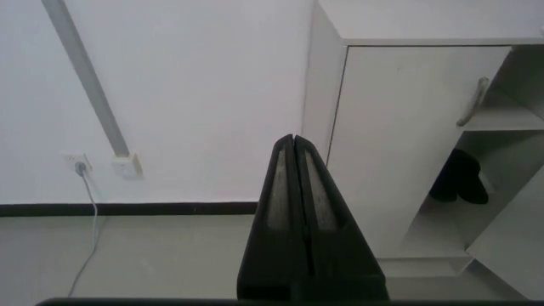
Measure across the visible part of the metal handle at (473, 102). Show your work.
Physical span ≈ 9.9 cm
Endpoints: (462, 126), (486, 78)
Span in the image = √((486 − 462)² + (126 − 78)²) = 54 px
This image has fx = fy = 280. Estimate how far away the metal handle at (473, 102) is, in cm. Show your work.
Depth = focal length × physical span / span in the image = 280 × 9.9 / 54 = 51.3 cm
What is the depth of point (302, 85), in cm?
82.9
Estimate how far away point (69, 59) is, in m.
0.75
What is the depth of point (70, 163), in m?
1.01
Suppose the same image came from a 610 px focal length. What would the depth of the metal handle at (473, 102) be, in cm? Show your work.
Depth = focal length × physical span / span in the image = 610 × 9.9 / 54 = 111.8 cm
